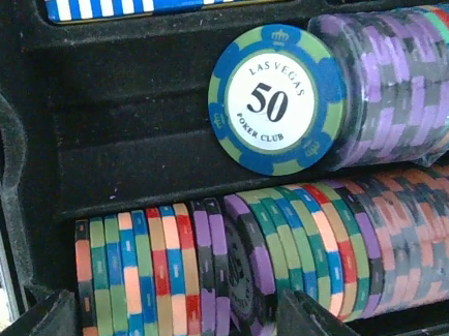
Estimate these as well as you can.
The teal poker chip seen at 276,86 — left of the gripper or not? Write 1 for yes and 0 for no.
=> 0
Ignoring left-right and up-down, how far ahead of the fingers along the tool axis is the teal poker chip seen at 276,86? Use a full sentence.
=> Measured along the approach axis, the fingertips are short of the teal poker chip seen at 276,86 by 3.1 cm.
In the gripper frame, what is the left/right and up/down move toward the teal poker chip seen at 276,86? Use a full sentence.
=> Aligning the claw with the teal poker chip seen at 276,86 in the tool frame takes 2.5 cm to the right and 4.7 cm up.
